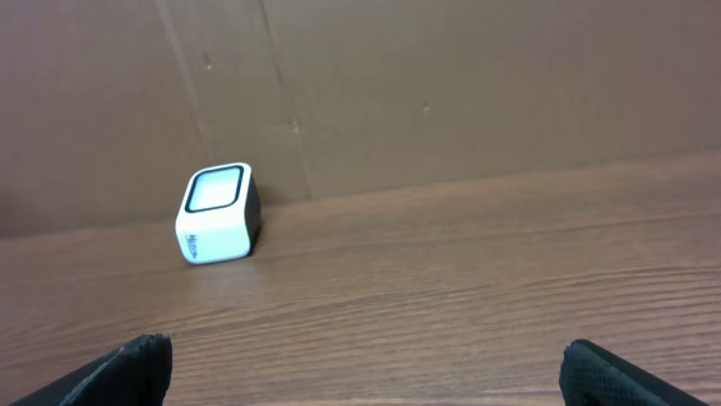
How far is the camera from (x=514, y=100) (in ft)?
1.83

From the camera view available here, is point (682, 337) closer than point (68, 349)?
Yes

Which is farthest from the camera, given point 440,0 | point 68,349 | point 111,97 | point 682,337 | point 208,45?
point 111,97

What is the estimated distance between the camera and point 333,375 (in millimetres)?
328

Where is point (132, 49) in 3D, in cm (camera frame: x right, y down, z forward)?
(-32.4, -21.8, 58.9)

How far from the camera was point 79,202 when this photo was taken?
71.6 cm

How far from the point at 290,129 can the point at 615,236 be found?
0.44 m

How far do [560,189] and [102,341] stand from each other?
0.56 m

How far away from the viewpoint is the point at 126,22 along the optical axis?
1.882 ft

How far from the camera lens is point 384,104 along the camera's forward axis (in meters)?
0.58

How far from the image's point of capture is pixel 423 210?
21.82 inches

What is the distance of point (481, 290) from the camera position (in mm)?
387

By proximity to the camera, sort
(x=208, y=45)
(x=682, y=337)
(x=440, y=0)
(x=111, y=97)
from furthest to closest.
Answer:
(x=111, y=97) → (x=208, y=45) → (x=440, y=0) → (x=682, y=337)

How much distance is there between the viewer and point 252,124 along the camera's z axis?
2.021ft

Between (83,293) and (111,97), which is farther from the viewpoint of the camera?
(111,97)

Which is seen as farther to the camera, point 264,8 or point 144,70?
point 144,70

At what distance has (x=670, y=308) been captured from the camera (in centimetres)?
32.3

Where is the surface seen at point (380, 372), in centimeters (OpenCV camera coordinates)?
(1.6, 13.2, 32.1)

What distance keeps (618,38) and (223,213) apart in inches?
21.07

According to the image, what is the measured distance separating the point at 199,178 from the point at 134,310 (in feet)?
0.63

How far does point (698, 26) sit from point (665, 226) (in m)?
0.27

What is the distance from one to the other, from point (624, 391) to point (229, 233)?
483 mm

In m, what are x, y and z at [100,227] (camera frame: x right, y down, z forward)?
(-0.450, 0.043, 0.717)
